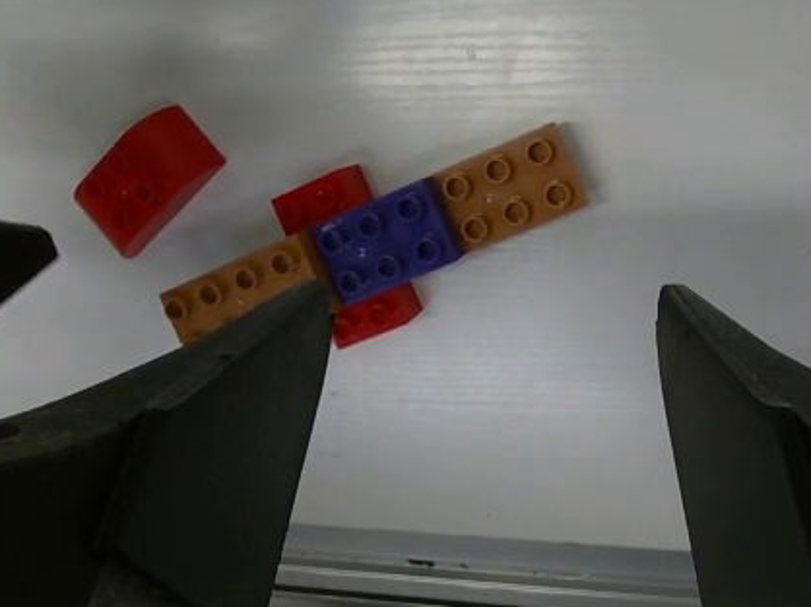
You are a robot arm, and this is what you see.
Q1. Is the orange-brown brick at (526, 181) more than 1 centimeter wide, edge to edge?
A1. Yes

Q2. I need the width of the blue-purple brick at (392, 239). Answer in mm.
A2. 30 millimeters

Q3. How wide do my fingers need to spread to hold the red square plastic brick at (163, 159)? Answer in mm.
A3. 35 millimeters

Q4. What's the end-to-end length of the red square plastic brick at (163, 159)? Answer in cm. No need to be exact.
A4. 6 centimeters

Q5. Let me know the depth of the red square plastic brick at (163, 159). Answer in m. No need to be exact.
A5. 0.30 meters

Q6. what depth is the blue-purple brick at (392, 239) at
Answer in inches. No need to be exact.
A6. 11 inches

